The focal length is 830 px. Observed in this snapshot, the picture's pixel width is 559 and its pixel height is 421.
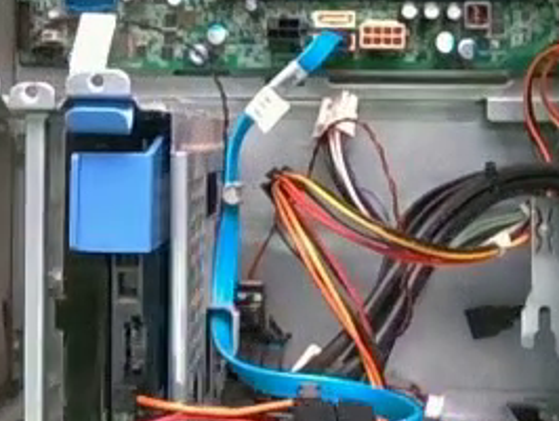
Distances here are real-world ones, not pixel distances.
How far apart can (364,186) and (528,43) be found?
0.094 metres

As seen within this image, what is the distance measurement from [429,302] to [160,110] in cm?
19.4

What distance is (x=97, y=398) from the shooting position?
233 millimetres

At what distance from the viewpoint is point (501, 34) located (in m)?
0.351

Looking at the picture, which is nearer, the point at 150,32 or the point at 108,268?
the point at 108,268

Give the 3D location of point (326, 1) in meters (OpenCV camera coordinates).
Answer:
(0.021, -0.091, 0.354)

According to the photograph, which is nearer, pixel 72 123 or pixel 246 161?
pixel 72 123

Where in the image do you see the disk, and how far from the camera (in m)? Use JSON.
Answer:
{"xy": [110, 335], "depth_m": 0.233}

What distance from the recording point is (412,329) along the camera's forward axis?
38.3cm

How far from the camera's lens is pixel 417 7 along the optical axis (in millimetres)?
344

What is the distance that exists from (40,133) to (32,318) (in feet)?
0.165

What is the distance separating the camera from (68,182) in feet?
0.740

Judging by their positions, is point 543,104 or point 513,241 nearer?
point 513,241

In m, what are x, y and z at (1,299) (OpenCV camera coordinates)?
(-0.121, 0.038, 0.368)

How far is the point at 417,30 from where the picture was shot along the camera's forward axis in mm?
352

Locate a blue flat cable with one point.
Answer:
[228,295]

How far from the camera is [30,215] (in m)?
0.228

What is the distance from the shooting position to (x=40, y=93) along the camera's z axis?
0.726 ft

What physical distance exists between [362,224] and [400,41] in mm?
92
